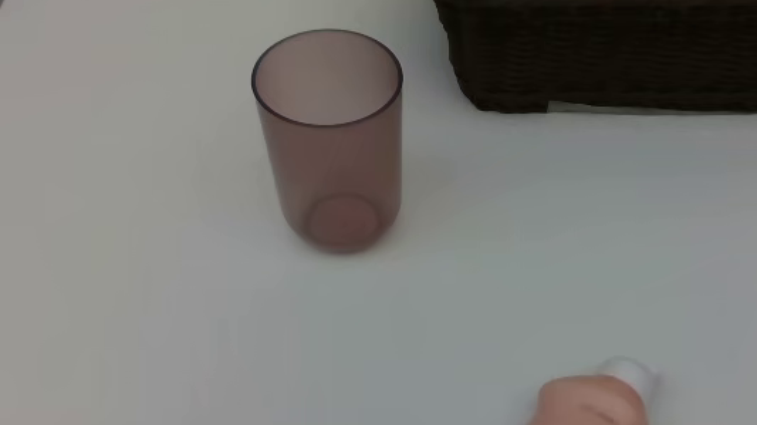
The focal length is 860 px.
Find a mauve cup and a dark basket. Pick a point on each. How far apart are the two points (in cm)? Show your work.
Mauve cup: pixel (327, 87), depth ≈ 43.9 cm
Dark basket: pixel (749, 31), depth ≈ 47.4 cm
Difference in the image plane ≈ 22.8 cm
Depth difference = 47.4 - 43.9 = 3.5 cm
Straight-line distance = √(difference in the image plane² + depth difference²) = √(22.8² + 3.5²) = 23.1 cm
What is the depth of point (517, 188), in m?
0.499
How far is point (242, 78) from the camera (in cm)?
53.8
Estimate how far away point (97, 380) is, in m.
0.414
